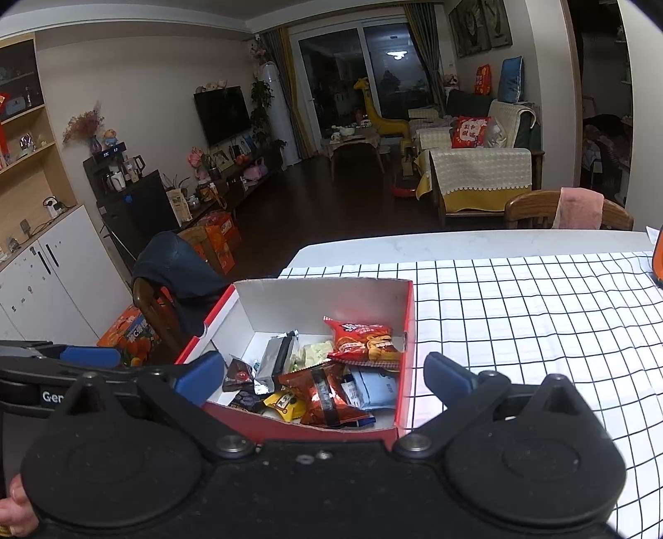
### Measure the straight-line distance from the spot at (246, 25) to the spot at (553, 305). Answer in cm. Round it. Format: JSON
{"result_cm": 512}

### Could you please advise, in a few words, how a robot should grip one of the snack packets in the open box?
Gently, by the edge of the wrapper

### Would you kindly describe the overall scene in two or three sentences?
This is a living and dining area with a dark floor, a wall-mounted television and a glass sliding door at the back. In the foreground, an open box of packaged snacks sits on a table with a checked cloth. A seat with light-coloured covers and a red cushion stands further back, and white cabinets line the left side.

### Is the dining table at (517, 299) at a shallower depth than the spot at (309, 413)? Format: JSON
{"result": false}

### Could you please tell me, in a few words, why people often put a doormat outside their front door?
To wipe dirt off shoes

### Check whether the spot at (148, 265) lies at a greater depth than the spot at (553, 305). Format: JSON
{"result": true}

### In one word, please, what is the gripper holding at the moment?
Nothing

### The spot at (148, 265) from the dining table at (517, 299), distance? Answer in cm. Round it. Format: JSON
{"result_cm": 92}

